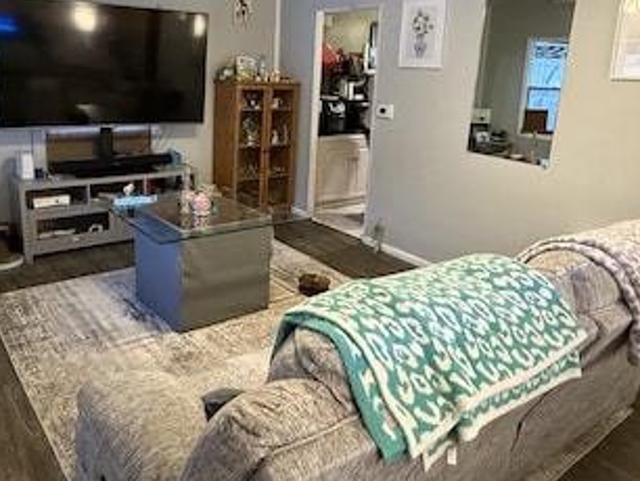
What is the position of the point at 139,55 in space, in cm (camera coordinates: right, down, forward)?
(-143, -147, 404)

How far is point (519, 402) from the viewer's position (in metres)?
1.40

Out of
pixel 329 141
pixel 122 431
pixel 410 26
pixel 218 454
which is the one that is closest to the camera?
pixel 218 454

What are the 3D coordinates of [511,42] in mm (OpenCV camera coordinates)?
(1766, -1865, 4966)

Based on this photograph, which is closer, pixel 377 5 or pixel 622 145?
pixel 622 145

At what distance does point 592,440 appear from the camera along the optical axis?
2408 millimetres

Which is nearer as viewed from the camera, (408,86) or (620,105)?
(620,105)

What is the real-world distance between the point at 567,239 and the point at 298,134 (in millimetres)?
3466

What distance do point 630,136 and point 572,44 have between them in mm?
637

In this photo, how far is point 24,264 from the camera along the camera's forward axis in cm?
377

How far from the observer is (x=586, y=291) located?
5.75ft

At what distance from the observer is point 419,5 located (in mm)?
3871

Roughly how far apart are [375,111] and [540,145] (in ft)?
5.25

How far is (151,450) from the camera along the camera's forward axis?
129 centimetres

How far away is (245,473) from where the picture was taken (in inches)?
38.3

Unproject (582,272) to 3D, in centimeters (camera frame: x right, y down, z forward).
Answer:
(83, 9, 176)

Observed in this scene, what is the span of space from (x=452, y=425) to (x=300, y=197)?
165 inches

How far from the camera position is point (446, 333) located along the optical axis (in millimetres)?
1260

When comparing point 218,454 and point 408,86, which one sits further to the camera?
point 408,86

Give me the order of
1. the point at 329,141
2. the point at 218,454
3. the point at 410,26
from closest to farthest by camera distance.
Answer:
the point at 218,454 → the point at 410,26 → the point at 329,141

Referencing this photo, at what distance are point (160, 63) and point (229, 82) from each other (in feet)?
2.26

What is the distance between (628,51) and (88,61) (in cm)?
351

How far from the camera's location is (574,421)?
7.04ft
